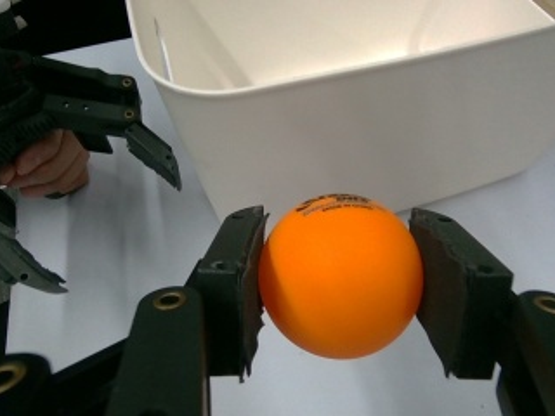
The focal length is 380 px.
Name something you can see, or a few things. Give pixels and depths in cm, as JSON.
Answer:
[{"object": "orange ball", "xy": [340, 276], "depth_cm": 6.6}]

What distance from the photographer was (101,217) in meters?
0.290

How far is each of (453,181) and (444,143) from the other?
2.14 inches

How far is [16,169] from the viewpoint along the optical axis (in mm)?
232

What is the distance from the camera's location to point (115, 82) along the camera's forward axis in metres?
0.226

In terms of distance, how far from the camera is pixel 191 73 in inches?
11.11

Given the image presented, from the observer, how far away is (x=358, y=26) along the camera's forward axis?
329 millimetres

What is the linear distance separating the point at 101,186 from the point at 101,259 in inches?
2.55

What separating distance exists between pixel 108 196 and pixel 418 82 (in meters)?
0.244

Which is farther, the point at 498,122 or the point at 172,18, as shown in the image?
the point at 172,18

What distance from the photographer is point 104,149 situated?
10.15 inches

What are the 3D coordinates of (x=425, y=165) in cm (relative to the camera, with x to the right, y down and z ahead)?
(8.7, -2.5, 21.6)

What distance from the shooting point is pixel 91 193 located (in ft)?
0.990

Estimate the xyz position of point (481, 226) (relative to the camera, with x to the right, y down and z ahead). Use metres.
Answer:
(0.146, 0.013, 0.261)

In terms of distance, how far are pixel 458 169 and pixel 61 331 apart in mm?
272

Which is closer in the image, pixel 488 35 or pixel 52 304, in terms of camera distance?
pixel 52 304

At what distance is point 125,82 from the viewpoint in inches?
8.98

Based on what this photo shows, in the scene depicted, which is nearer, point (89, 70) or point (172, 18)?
point (89, 70)
